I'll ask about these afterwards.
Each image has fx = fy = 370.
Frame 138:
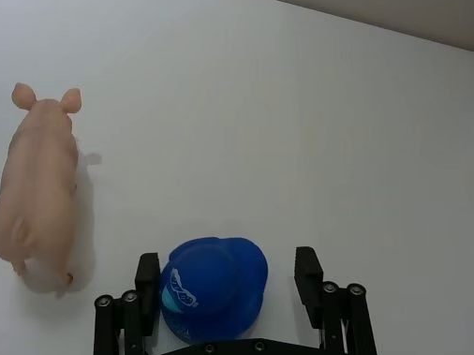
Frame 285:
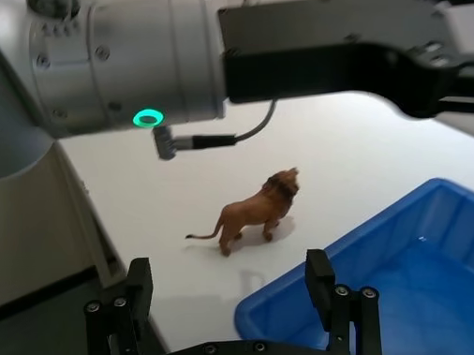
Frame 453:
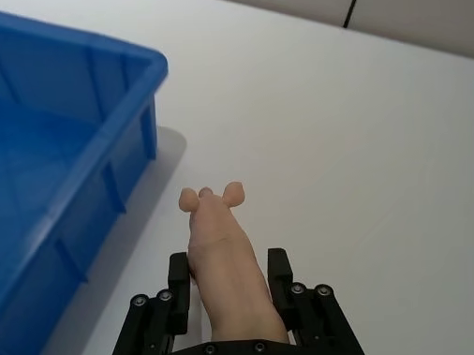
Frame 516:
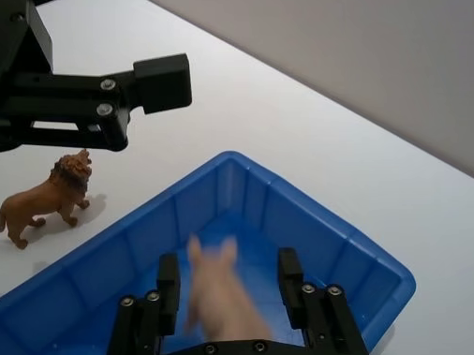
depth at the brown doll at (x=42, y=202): 31.2 centimetres.
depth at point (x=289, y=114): 48.9 centimetres.
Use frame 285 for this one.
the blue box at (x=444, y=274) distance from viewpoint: 34.3 centimetres.
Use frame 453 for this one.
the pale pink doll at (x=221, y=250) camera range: 15.6 centimetres.
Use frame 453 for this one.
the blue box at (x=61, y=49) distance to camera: 22.4 centimetres.
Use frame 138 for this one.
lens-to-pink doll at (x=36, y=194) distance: 13.3 centimetres.
